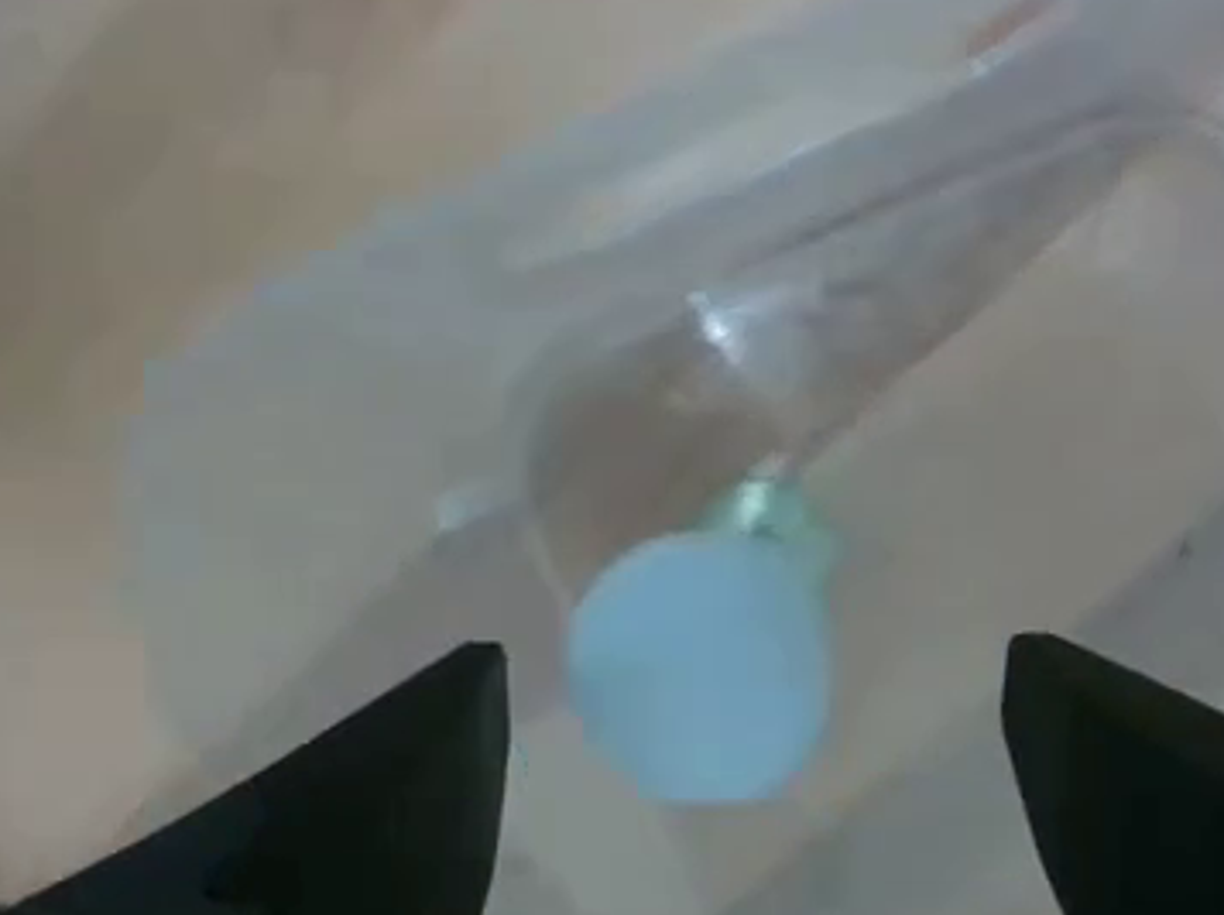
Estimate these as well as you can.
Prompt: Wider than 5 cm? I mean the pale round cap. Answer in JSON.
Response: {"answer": false}

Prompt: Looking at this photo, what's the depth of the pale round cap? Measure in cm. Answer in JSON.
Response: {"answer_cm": 11}

